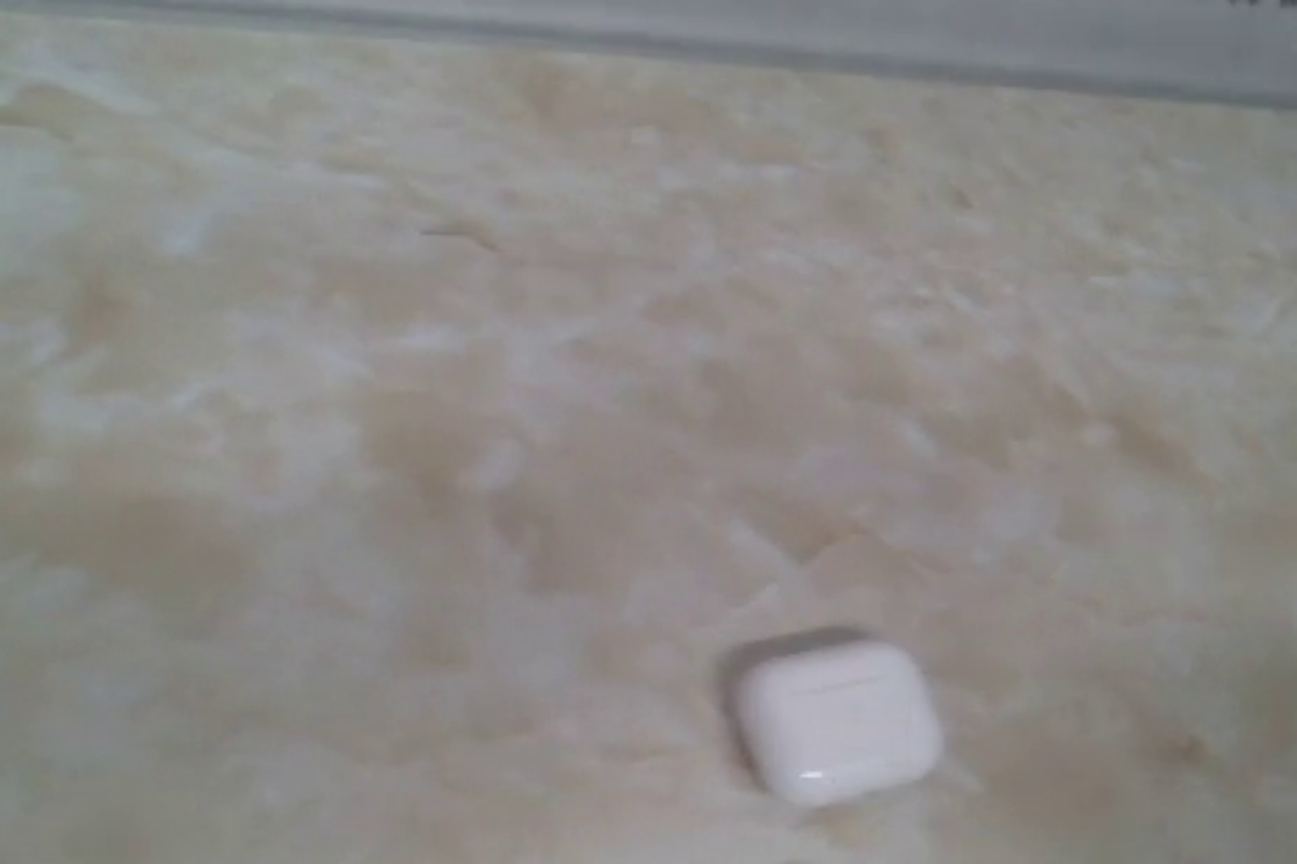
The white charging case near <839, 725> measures 2.3 inches across.
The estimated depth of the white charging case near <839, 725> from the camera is 12.4 inches.
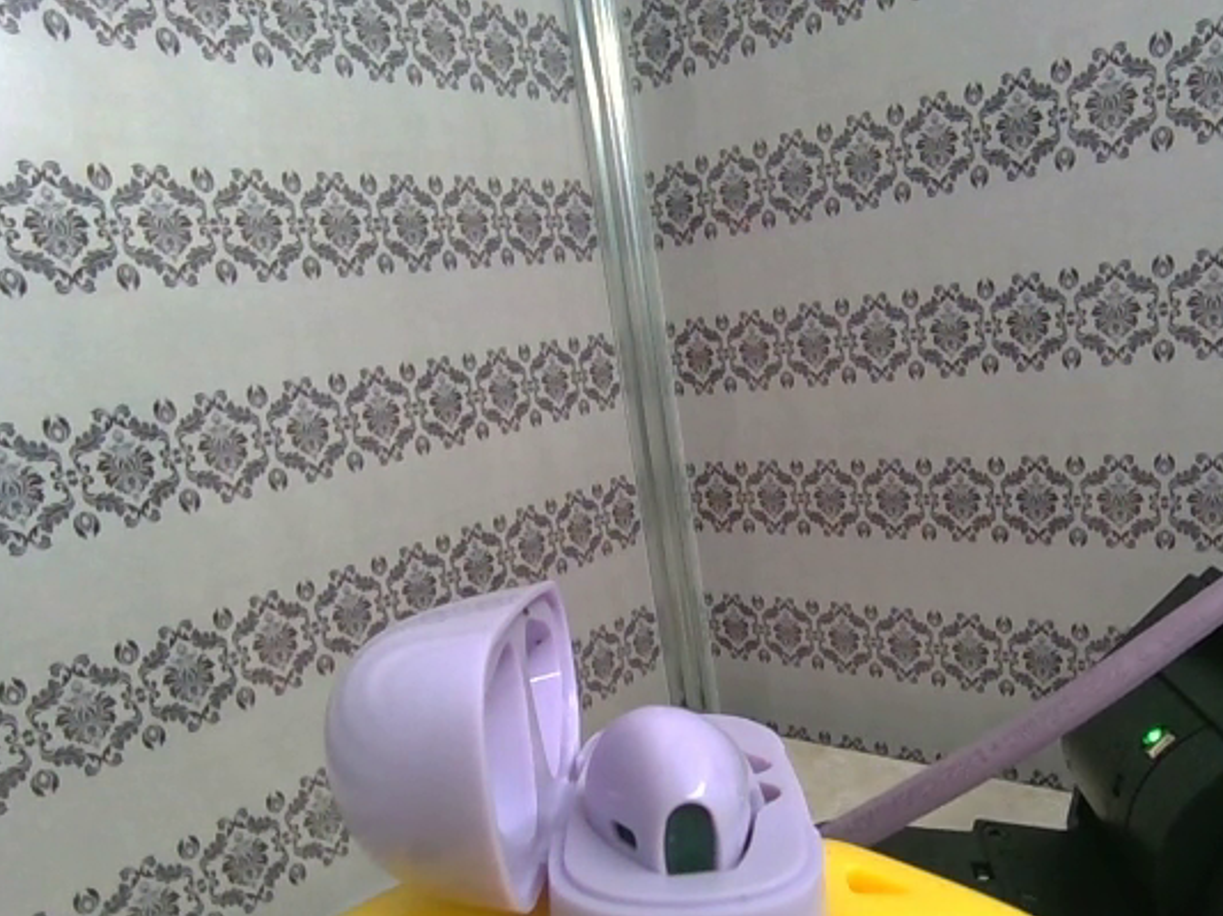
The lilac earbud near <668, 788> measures 0.6 inches across.
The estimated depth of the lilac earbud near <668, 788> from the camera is 2.6 inches.
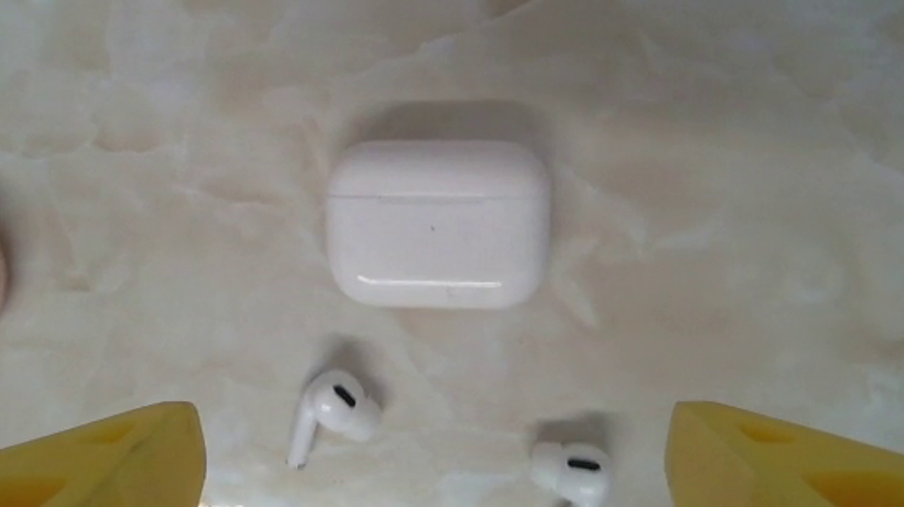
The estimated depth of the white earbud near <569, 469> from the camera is 6.8 inches.
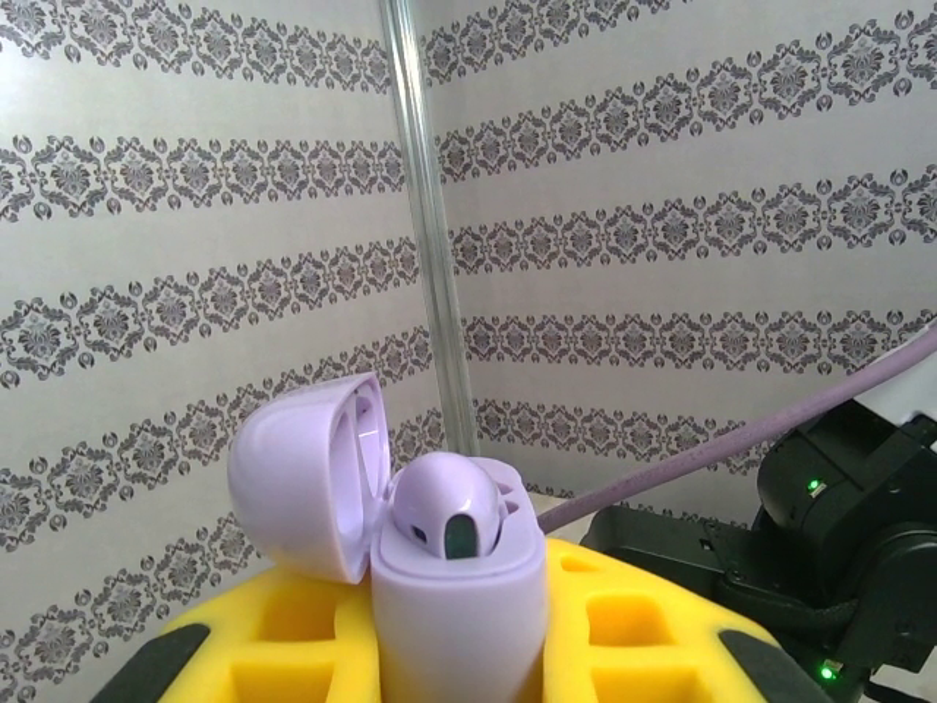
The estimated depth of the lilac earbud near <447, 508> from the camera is 2.5 inches.
